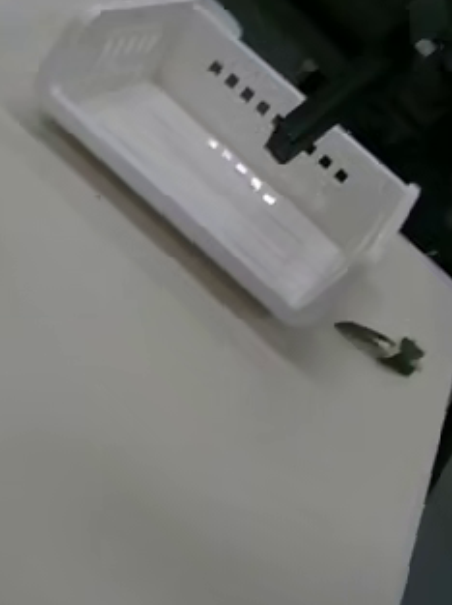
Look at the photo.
Operator: Depth estimate for the surface at <120, 304>, please. Measure in millimetres.
Robot: 639
Operator: For this photo, is the surface at <416, 590> or the surface at <170, 55> closer to the camera?
Robot: surface at <170, 55>
Operator: I'd like the distance from the camera to the surface at <335, 149>. Measure in millimetres.
Robot: 916
